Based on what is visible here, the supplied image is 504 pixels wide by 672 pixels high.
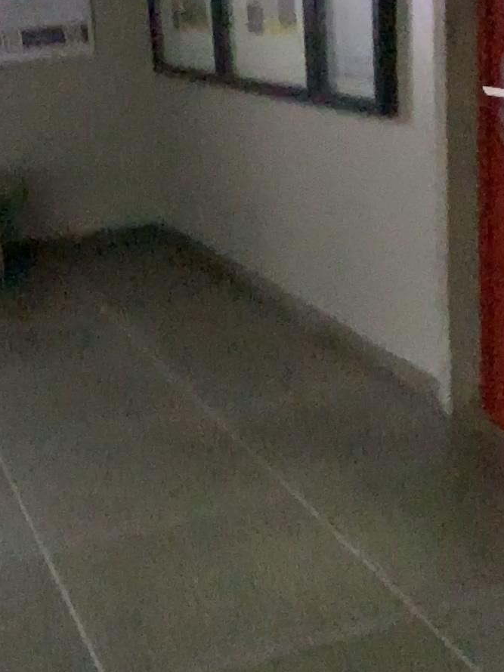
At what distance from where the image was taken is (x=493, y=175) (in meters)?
3.41

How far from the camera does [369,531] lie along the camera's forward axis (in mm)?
3053

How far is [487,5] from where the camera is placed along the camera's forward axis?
10.7ft

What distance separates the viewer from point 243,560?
116 inches

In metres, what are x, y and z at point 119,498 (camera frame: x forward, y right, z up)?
(3.34, -0.37, -0.45)

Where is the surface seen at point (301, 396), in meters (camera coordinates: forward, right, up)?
(4.04, 0.16, -0.20)

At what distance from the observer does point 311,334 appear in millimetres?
4637

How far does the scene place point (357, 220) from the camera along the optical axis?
164 inches

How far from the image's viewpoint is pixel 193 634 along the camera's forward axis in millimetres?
2627

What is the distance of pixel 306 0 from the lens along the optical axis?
417 cm

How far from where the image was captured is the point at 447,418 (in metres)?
3.73
